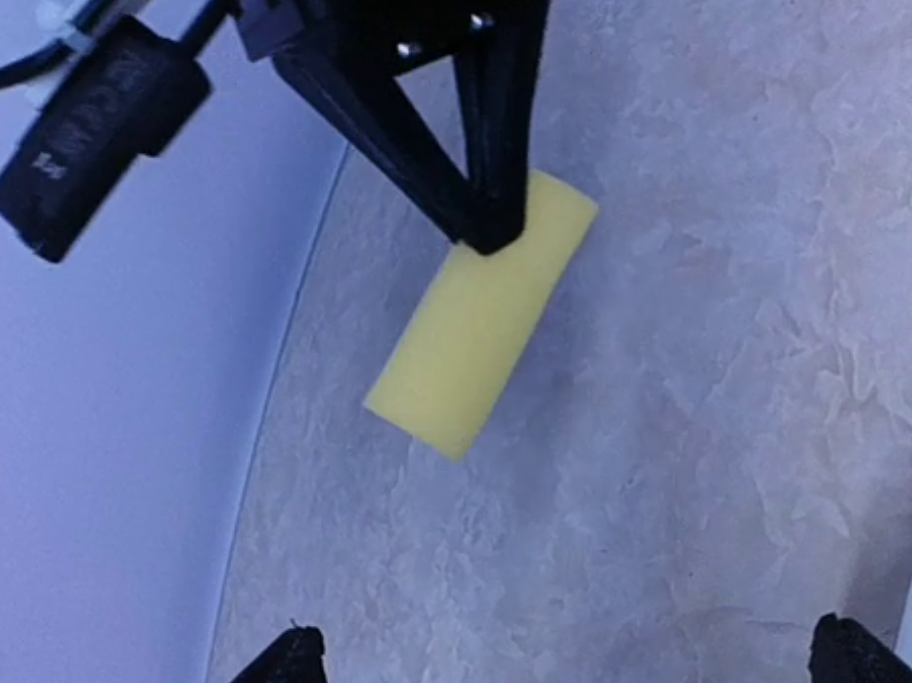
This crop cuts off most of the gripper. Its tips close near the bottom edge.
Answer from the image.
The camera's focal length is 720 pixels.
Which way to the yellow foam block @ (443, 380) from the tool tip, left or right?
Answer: left
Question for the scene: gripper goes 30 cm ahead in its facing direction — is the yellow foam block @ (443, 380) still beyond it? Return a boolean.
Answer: False
